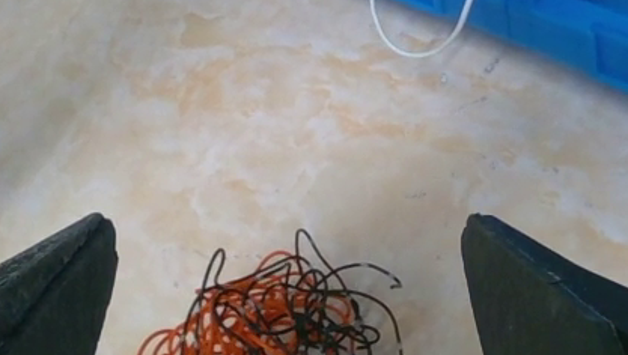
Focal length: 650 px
How far is point 451,106 from me, looking through this camera? -> 13.3 inches.
How far is point 246,196 from me, looking through this camera? -> 14.0 inches.
How far is point 163,131 from me, looking through this camera? -> 15.5 inches.
How far is point 9,39 from me, looking through this camera? -> 19.0 inches.
